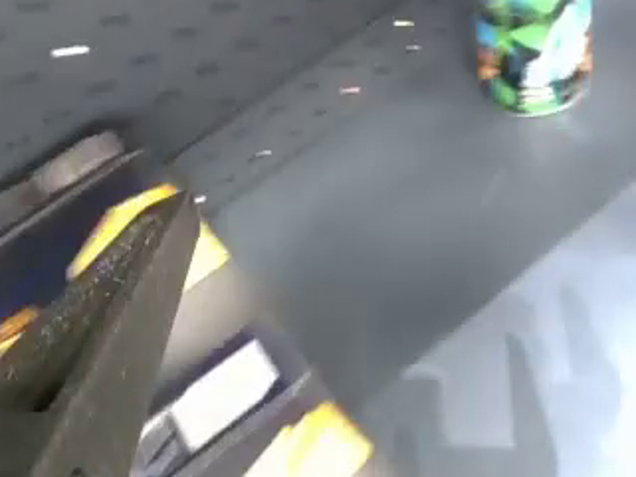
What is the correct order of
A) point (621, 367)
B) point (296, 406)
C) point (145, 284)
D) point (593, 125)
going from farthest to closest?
point (593, 125) > point (621, 367) > point (296, 406) > point (145, 284)

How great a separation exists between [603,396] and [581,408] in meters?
0.012

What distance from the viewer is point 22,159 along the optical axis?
1.085ft

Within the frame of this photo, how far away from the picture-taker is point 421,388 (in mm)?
318

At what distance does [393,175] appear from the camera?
1.290 ft

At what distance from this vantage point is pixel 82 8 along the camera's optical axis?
0.998ft

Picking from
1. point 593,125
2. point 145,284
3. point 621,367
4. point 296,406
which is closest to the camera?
point 145,284

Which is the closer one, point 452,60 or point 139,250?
point 139,250

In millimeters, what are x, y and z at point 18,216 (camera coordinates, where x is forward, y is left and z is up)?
(314, 133, 10)

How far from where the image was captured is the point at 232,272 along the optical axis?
38.9cm

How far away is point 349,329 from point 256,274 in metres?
0.069

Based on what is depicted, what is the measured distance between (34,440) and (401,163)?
0.339 metres

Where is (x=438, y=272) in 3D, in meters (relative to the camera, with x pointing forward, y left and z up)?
(0.350, -0.067, -0.018)

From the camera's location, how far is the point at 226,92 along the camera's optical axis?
0.372 m

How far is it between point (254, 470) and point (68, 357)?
16.6cm

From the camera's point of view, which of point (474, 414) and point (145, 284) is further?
point (474, 414)

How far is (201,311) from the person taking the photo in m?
0.380

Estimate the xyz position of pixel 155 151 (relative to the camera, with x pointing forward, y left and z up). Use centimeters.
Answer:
(37.0, 8.6, 4.7)

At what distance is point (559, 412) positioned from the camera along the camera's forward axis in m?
0.293

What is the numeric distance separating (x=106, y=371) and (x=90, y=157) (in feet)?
0.818

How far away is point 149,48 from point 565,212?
0.758 feet

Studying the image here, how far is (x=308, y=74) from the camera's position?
39.3cm

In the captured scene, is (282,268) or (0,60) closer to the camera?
(0,60)
